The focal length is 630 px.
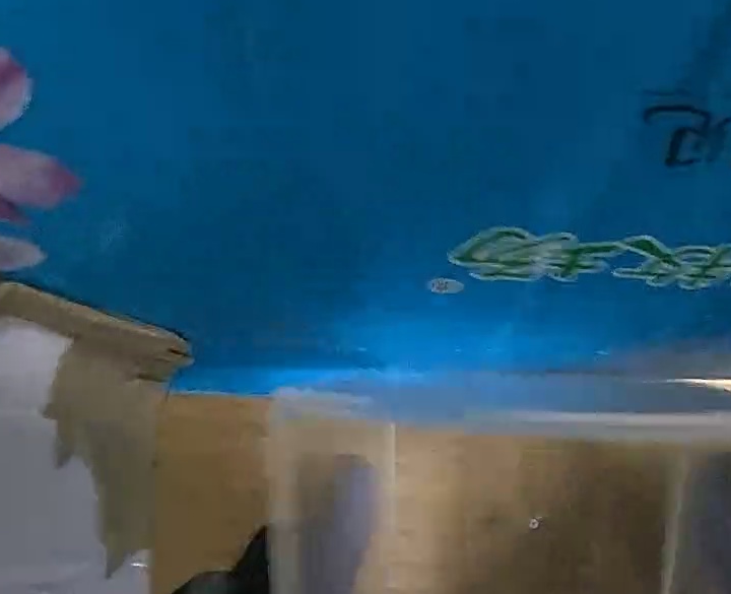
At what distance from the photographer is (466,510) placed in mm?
146

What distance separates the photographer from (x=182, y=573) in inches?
5.96

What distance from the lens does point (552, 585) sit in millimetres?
144

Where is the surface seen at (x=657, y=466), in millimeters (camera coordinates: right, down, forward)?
(72, 43, 140)

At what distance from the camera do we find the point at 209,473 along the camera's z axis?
155mm

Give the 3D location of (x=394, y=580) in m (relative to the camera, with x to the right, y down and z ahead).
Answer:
(0.004, 0.072, 0.148)

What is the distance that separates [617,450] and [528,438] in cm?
2.3

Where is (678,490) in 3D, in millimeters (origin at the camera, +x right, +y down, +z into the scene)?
(77, 50, 138)

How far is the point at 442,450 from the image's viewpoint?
147 mm

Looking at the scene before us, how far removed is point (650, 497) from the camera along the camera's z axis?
141mm

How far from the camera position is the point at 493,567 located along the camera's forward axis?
0.477ft

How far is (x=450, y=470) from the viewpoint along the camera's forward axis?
5.78 inches

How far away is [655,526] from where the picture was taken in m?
0.141
